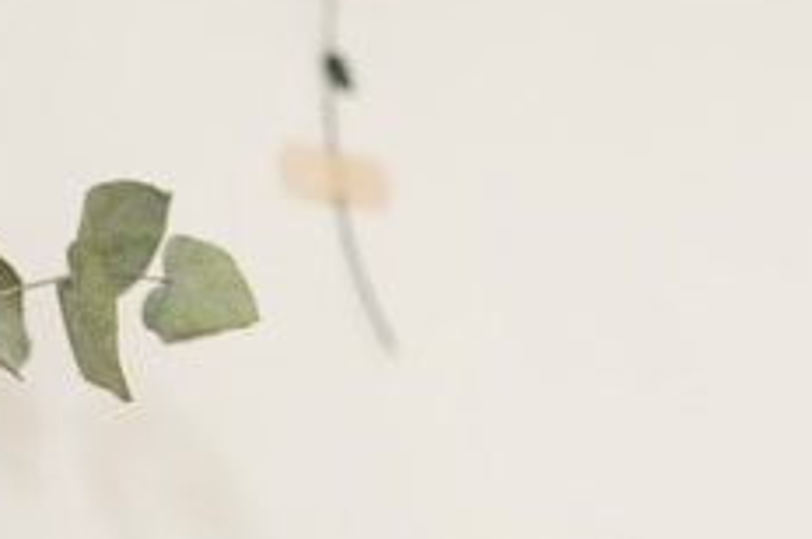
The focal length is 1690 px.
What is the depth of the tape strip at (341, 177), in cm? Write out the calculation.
Edge pixels: (279, 168), (390, 185)
True size: about 7.1 cm
Apparent size = sqrt((390 - 279)^2 + (185 - 168)^2) = 112 px
Depth = focal length * true size / apparent size = 1690 * 7.1 / 112 = 107.1 cm
